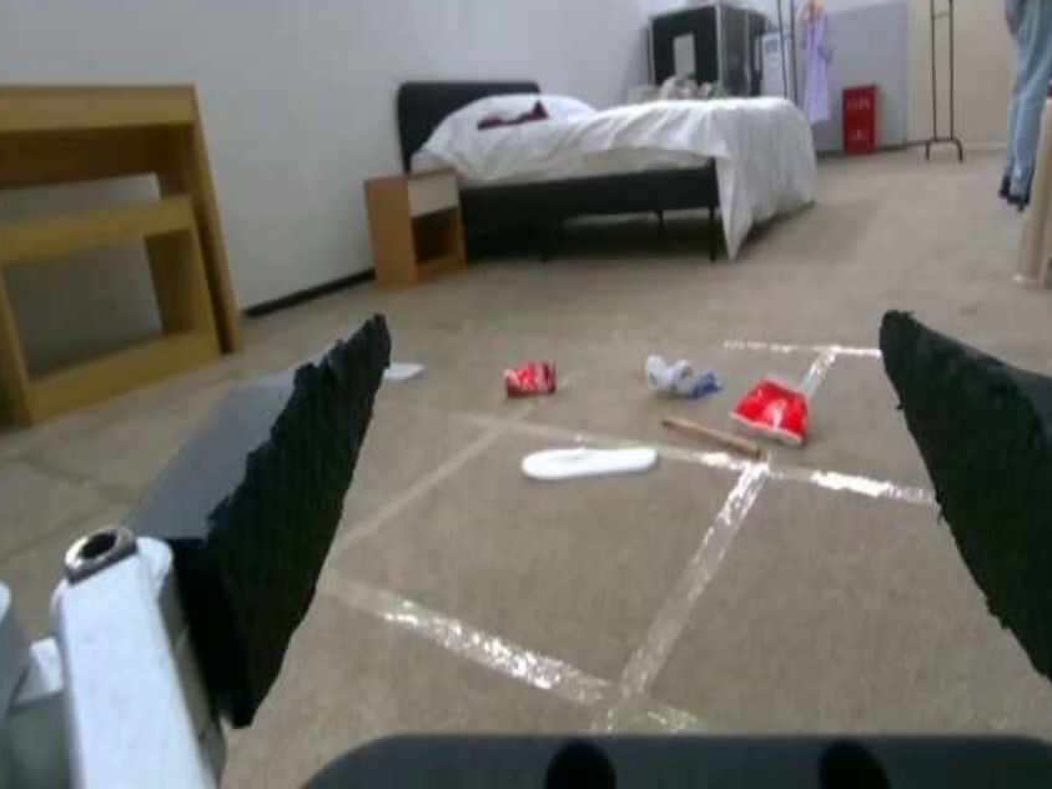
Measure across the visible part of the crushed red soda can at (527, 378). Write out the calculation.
Physical size ≈ 13.6 cm
Edges: (504, 378), (555, 378)
Apparent size = 555 - 504 = 51 px
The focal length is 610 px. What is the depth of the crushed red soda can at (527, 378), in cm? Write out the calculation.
Depth = focal length * physical size / apparent size = 610 * 13.6 / 51 = 162.7 cm
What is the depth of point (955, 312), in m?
1.770
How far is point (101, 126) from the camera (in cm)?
211.1
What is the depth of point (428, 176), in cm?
324.2
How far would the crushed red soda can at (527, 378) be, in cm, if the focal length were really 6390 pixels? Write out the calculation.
Depth = focal length * physical size / apparent size = 6390 * 13.6 / 51 = 1704.0 cm
